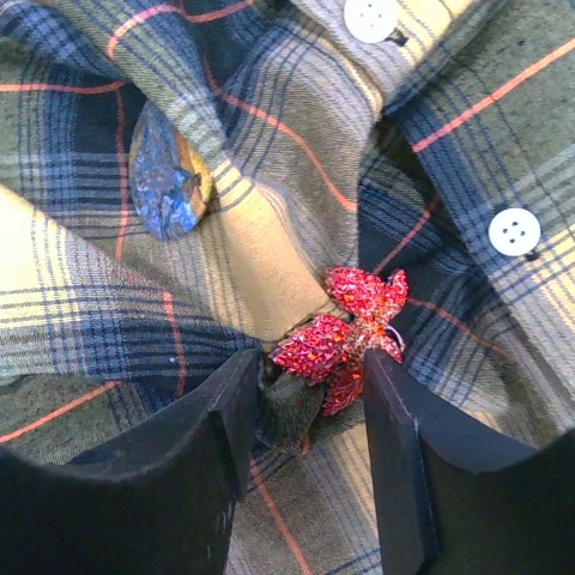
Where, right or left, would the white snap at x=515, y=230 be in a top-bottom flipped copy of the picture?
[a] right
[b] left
a
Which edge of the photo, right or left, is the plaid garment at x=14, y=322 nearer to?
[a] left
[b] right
a
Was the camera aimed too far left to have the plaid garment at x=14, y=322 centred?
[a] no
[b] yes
a
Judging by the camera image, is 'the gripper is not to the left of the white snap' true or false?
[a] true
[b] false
b
